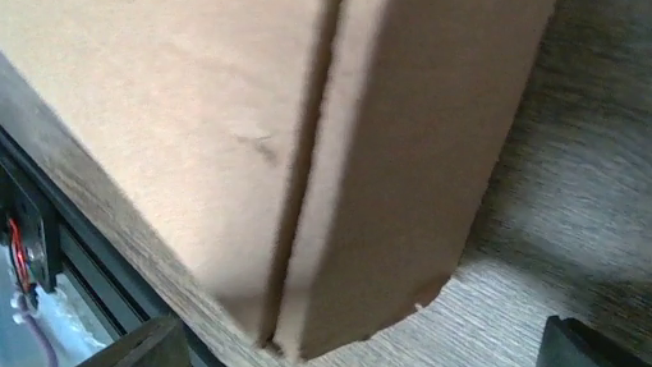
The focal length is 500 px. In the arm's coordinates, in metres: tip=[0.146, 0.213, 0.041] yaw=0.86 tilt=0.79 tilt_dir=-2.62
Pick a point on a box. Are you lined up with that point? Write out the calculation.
Box: pixel (288, 49)
Going straight down, the gripper lands at: (376, 340)
Offset right in the image ≈ 0.005 m (measured in the arm's xy plane; from this camera angle, the point appears left of the landing spot)
Offset up in the image ≈ 0.056 m
Image right, in the arm's axes = (cos(yaw), sin(yaw)) = (cos(0.86), sin(0.86)) = (0.652, 0.758)
Image up, in the arm's axes = (-sin(yaw), cos(yaw)) = (-0.758, 0.652)
Move = offset right × image right + offset up × image up = 0.005 × (0.652, 0.758) + 0.056 × (-0.758, 0.652) = (-0.039, 0.040) m
New position = tip + move = (0.146, 0.213) + (-0.039, 0.040) = (0.107, 0.253) m
Length of the move = √((-0.039)² + 0.040²) = 0.056 m
Lined up (within 0.02 m)? 0.056 ≥ 0.02, so no
